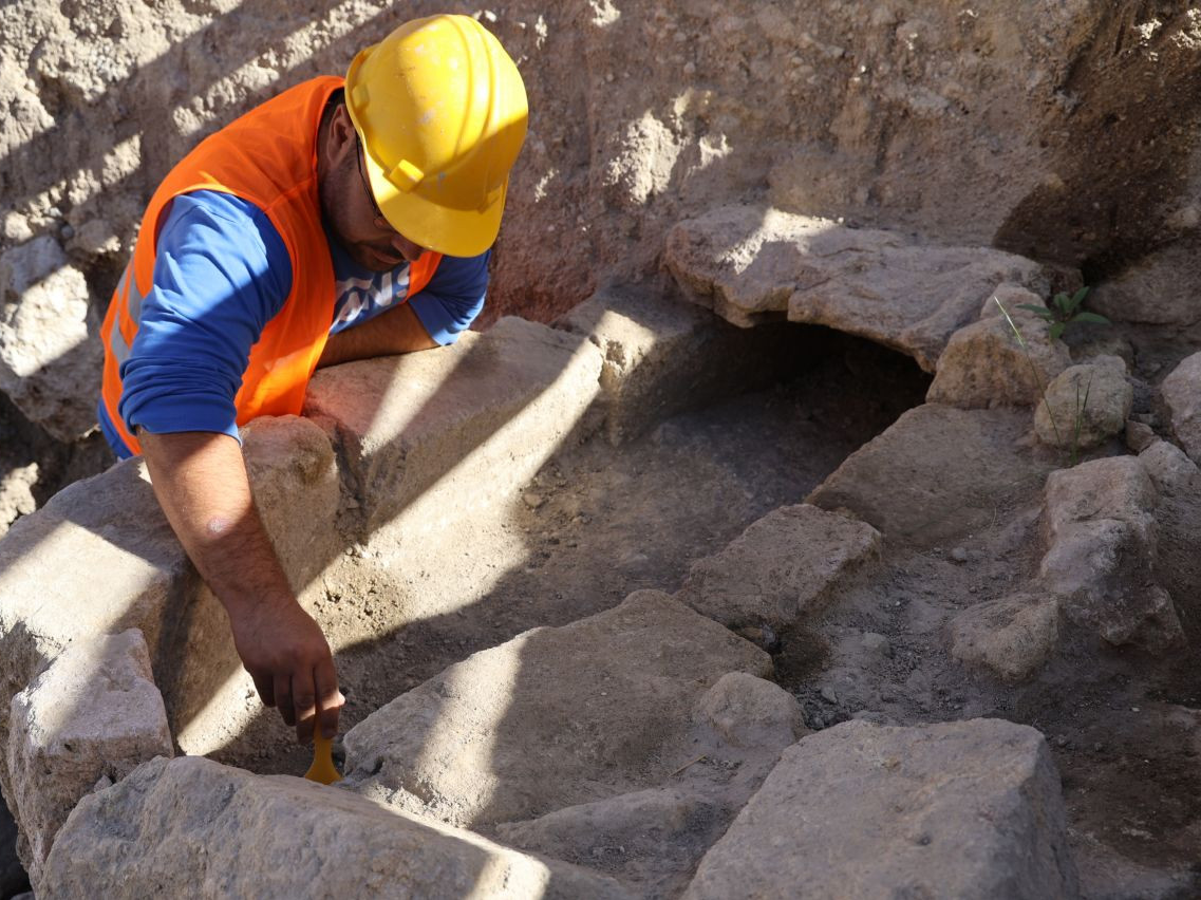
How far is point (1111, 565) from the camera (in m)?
2.145
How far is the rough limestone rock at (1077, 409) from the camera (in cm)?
257.6
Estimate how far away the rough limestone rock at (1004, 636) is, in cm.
204.7
